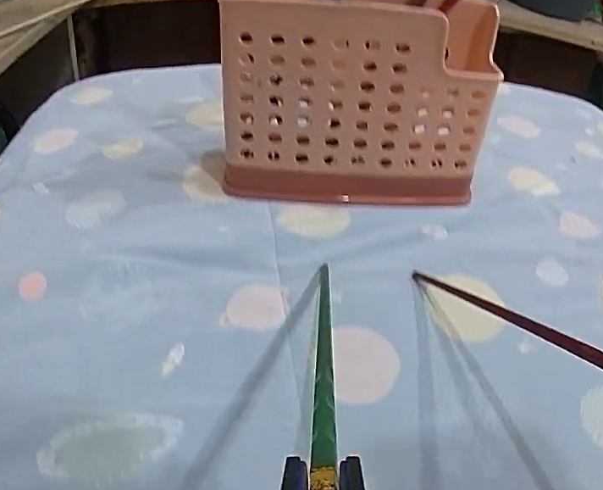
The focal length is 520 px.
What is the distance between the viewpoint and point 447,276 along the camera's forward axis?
1.048ft

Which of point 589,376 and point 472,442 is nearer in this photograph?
point 472,442

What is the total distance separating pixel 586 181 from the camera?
1.406 feet

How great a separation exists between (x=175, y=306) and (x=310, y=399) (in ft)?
0.318

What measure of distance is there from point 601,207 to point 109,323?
0.393m

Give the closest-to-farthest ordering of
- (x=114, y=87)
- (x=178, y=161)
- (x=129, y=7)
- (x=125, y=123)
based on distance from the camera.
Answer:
(x=178, y=161), (x=125, y=123), (x=114, y=87), (x=129, y=7)

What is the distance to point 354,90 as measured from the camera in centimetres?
32.0

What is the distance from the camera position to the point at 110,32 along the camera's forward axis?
0.886 m

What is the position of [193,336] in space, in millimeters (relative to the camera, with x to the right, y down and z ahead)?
(-59, 49, 275)

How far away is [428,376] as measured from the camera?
0.857ft

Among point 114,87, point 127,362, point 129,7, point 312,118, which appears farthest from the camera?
point 129,7

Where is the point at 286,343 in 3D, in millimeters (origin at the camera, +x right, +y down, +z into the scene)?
(-8, 52, 274)

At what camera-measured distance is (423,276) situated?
0.316m

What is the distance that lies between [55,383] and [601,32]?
1.111 metres

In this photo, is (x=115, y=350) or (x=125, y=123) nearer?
(x=115, y=350)

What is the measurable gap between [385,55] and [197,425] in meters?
0.237

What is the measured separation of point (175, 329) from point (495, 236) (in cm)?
22.6

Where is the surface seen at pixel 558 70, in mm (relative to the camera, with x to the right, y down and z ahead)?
(520, -382, 950)

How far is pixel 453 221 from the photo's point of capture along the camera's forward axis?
35.9cm

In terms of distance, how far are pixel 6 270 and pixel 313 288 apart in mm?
205

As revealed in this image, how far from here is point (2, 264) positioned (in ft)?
1.024

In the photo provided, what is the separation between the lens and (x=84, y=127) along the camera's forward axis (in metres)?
0.456

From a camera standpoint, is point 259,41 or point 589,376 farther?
point 259,41
